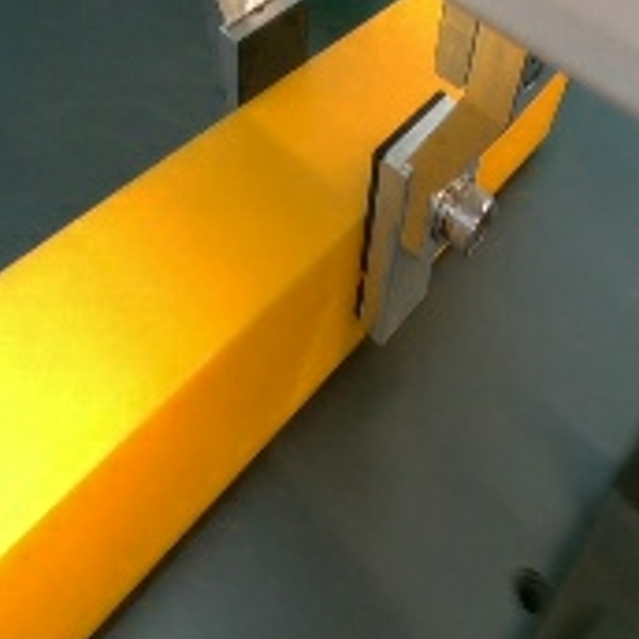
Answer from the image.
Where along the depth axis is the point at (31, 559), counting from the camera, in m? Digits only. 0.080
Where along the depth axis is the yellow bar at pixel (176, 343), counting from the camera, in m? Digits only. 0.096
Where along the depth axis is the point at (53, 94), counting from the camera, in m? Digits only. 0.201
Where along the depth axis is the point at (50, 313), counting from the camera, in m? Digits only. 0.096
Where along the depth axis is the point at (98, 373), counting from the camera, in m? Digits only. 0.091
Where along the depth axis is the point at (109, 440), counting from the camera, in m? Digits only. 0.086
